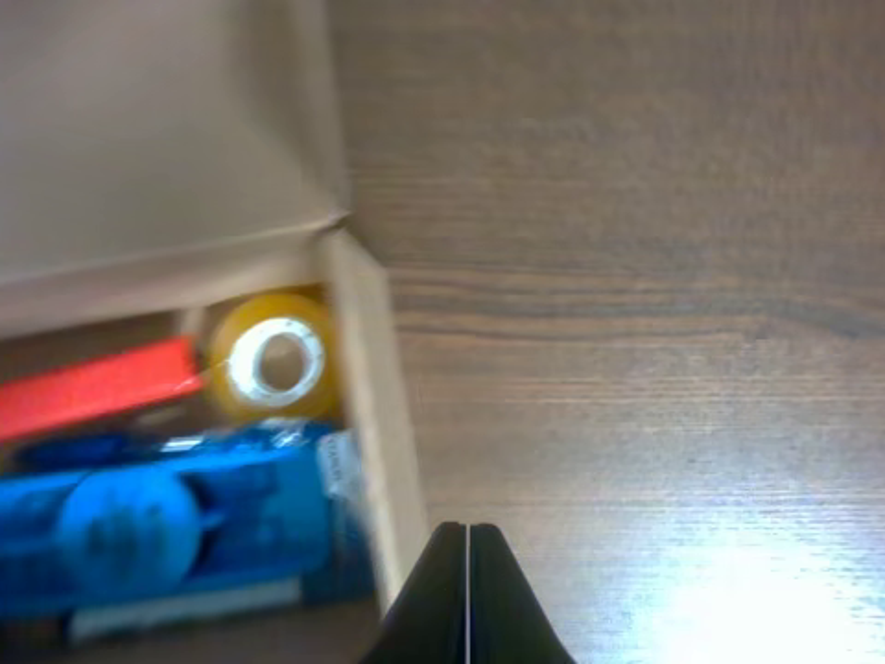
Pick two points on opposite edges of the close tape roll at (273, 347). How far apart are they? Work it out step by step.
Actual span ≈ 4.9 cm
Opposite edges: (269, 294), (275, 416)
Apparent span = √((275 - 269)² + (416 - 294)²) = 122 px
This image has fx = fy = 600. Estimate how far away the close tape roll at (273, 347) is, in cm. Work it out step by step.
Distance = focal length × actual span / apparent span = 600 × 4.9 / 122 = 24.1 cm
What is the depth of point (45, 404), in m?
0.219
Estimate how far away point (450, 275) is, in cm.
26.1
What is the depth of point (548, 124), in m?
0.263
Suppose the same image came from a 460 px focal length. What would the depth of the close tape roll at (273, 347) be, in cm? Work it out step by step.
Distance = focal length × actual span / apparent span = 460 × 4.9 / 122 = 18.5 cm
